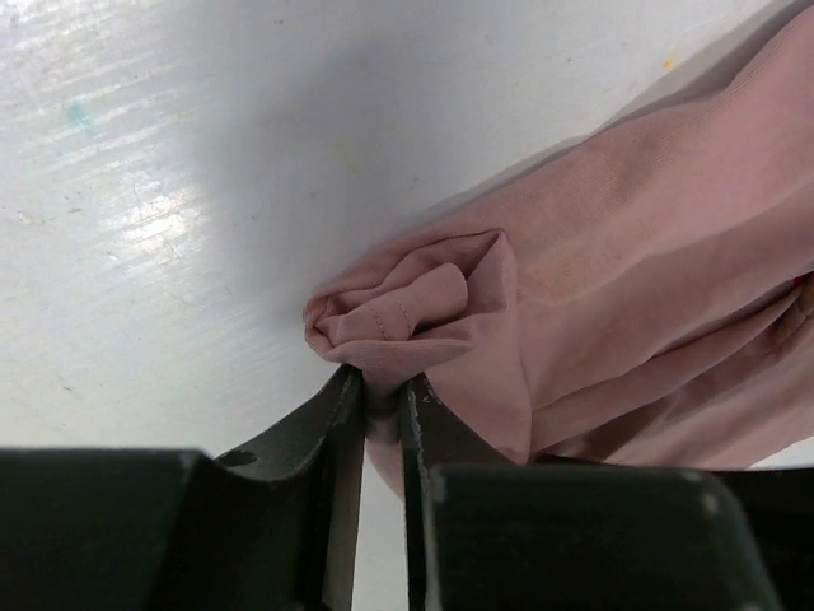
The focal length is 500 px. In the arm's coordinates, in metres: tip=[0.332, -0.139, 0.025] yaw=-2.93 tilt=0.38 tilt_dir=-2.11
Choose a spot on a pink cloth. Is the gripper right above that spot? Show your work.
Pink cloth: pixel (608, 311)
Spot straight below the gripper: (385, 367)
Error right in the image ≈ 0.085 m
Error up in the image ≈ -0.002 m
Image right, in the arm's axes = (cos(yaw), sin(yaw)) = (cos(-2.93), sin(-2.93)) = (-0.978, -0.210)
Image up, in the arm's axes = (-sin(yaw), cos(yaw)) = (0.210, -0.978)
Move = error right × image right + error up × image up = 0.085 × (-0.978, -0.210) + (-0.002) × (0.210, -0.978) = (-0.084, -0.016) m
Target = tip + move = (0.332, -0.139) + (-0.084, -0.016) = (0.248, -0.155) m
Distance to move = √((-0.084)² + (-0.016)²) = 0.086 m
Lined up (within 0.02 m)? 0.086 ≥ 0.02, so no
